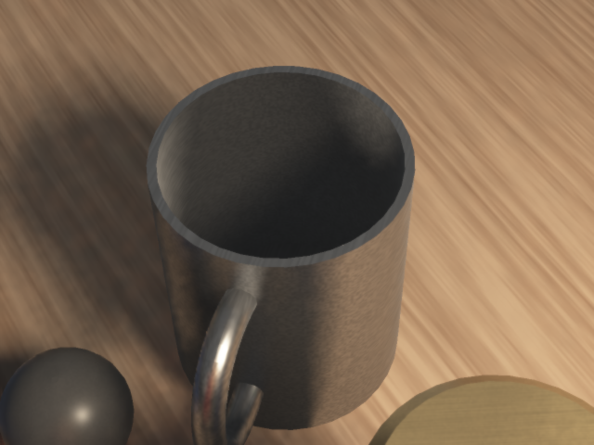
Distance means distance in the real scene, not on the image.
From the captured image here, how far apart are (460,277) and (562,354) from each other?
47mm

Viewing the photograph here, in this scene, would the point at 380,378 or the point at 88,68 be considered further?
the point at 88,68

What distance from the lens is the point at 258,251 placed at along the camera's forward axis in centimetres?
43.0

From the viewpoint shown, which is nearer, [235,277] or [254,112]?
[235,277]

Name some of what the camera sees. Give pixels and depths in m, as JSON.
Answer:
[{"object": "ball", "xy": [66, 400], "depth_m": 0.348}]

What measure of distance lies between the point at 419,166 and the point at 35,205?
0.505 feet

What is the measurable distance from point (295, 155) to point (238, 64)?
11.9cm

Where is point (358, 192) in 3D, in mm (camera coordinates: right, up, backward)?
(21, 10, -392)

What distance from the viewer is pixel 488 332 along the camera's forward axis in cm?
41.1

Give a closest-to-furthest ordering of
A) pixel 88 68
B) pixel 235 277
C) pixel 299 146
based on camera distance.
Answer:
pixel 235 277 < pixel 299 146 < pixel 88 68

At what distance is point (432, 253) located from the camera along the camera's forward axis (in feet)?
1.420

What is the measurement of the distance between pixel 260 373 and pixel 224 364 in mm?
48

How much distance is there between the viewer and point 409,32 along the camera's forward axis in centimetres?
51.0

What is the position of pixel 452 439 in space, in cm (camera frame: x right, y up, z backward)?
(3.4, -4.8, -24.9)

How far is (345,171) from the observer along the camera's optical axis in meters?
0.389

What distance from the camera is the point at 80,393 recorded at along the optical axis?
1.149ft

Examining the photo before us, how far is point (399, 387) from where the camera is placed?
0.397 meters

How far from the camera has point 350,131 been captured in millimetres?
372
